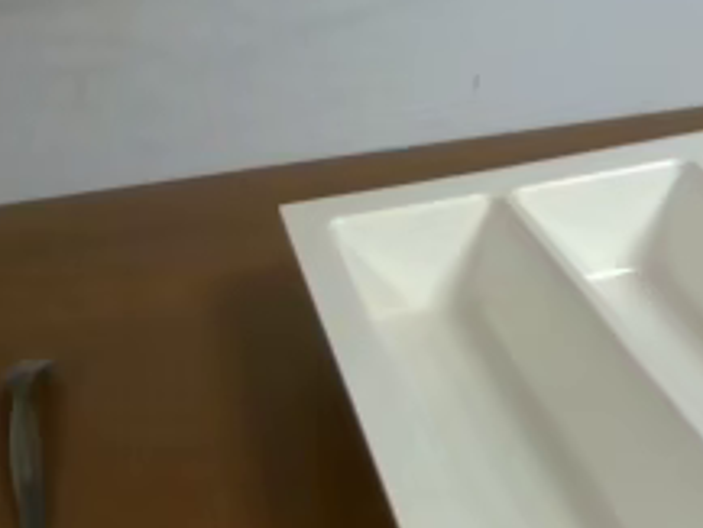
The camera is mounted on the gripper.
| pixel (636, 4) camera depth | 62.5 cm |
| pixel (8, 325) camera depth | 48.9 cm |
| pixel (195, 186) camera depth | 61.6 cm |
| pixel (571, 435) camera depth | 39.0 cm |
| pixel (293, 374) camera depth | 43.6 cm |
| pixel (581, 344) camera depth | 39.1 cm |
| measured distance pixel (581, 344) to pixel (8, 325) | 26.5 cm |
